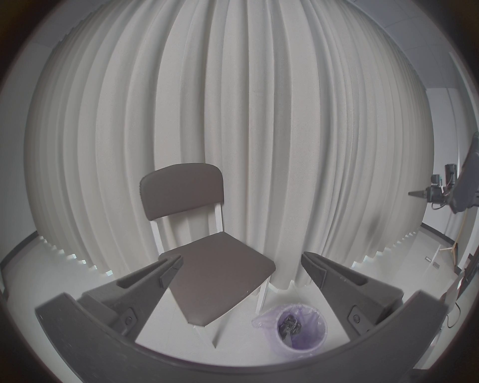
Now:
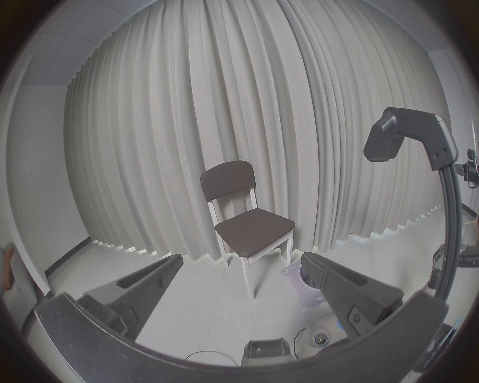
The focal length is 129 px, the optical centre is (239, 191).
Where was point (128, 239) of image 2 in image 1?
[67, 244]
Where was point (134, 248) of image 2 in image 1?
[75, 256]
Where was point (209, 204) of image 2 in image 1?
[153, 224]
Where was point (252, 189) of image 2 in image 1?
[218, 206]
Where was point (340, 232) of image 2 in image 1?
hidden
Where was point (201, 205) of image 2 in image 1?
[144, 220]
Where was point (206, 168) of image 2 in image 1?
[156, 168]
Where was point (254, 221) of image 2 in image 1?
[217, 256]
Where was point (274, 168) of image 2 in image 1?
[253, 181]
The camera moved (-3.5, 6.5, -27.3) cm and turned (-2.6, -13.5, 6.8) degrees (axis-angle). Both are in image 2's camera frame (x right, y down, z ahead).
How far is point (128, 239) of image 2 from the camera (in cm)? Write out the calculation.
Same point in image 1: (67, 244)
Lens distortion: too large to triangulate
Depth by eye ≈ 117.0 cm
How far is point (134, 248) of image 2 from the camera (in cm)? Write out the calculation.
Same point in image 1: (75, 256)
Lens distortion: too large to triangulate
Depth by eye ≈ 121.4 cm
